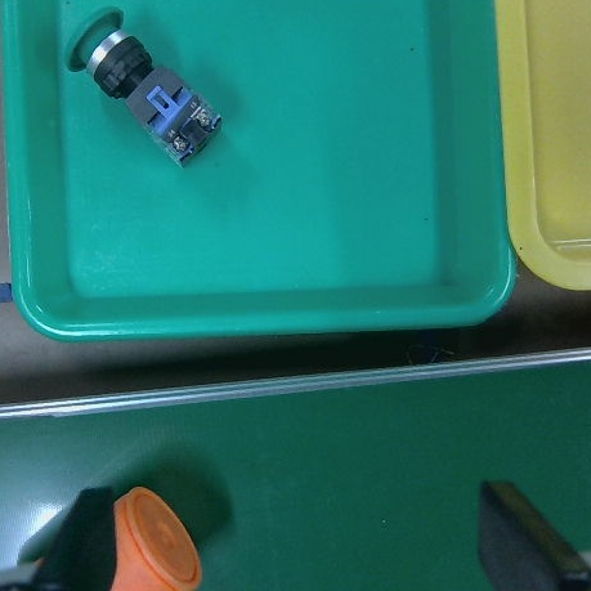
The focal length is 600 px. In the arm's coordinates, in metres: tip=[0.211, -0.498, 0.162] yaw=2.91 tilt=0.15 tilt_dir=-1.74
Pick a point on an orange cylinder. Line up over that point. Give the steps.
Orange cylinder: pixel (159, 559)
Spot straight below the gripper: (279, 425)
Offset right in the image ~ -0.049 m
Offset up in the image ~ -0.045 m
Image right, in the arm's axes = (cos(yaw), sin(yaw)) = (cos(2.91), sin(2.91)) = (-0.973, 0.230)
Image up, in the arm's axes = (-sin(yaw), cos(yaw)) = (-0.230, -0.973)
Move = offset right * image right + offset up * image up = -0.049 * (-0.973, 0.230) + (-0.045) * (-0.230, -0.973) = (0.058, 0.033) m
Goal = tip + move = (0.211, -0.498) + (0.058, 0.033) = (0.269, -0.465) m
Length of the move = sqrt(0.058**2 + 0.033**2) = 0.067 m
Already lined up (within 0.02 m)? 0.067 >= 0.02, so no
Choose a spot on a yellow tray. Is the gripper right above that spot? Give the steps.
Yellow tray: pixel (576, 31)
Spot straight below the gripper: (279, 425)
Offset right in the image ~ 0.163 m
Offset up in the image ~ 0.194 m
Image right, in the arm's axes = (cos(yaw), sin(yaw)) = (cos(2.91), sin(2.91)) = (-0.973, 0.230)
Image up, in the arm's axes = (-sin(yaw), cos(yaw)) = (-0.230, -0.973)
Move = offset right * image right + offset up * image up = 0.163 * (-0.973, 0.230) + 0.194 * (-0.230, -0.973) = (-0.203, -0.151) m
Goal = tip + move = (0.211, -0.498) + (-0.203, -0.151) = (0.008, -0.649) m
Length of the move = sqrt((-0.203)**2 + (-0.151)**2) = 0.253 m
Lined up (within 0.02 m)? 0.253 >= 0.02, so no
